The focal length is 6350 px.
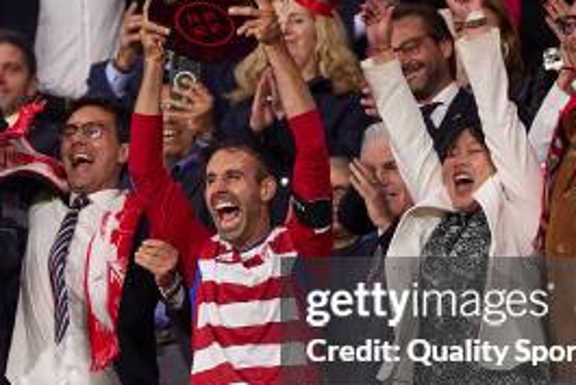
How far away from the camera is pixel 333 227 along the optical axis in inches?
652

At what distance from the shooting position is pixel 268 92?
59.5 feet

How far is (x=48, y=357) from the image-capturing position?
54.8 ft

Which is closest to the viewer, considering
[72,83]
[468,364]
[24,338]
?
[468,364]

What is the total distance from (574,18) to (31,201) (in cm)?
238

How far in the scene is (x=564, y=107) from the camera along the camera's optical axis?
15.6 meters

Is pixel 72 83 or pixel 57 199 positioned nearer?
pixel 57 199

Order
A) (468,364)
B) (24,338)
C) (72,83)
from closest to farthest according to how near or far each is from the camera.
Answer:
(468,364), (24,338), (72,83)

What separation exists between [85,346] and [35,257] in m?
0.55

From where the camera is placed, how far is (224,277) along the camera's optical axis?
1550cm

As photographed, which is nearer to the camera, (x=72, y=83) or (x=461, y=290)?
(x=461, y=290)

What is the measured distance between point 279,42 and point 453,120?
1.25 metres

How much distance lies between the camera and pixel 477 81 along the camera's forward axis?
15.5 metres

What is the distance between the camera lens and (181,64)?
60.7 ft

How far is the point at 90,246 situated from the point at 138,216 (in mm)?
266

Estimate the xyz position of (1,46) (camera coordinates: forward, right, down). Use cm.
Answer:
(1919, -87, -44)

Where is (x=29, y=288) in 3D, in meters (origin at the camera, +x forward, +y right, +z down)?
(17.04, -0.69, 0.26)

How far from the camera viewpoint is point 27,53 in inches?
758

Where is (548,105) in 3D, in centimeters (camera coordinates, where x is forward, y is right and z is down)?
(1647, 68, -23)

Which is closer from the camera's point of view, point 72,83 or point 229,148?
point 229,148

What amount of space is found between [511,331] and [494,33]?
1.50 meters

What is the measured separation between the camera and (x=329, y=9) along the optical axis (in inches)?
759

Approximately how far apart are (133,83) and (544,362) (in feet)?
19.1
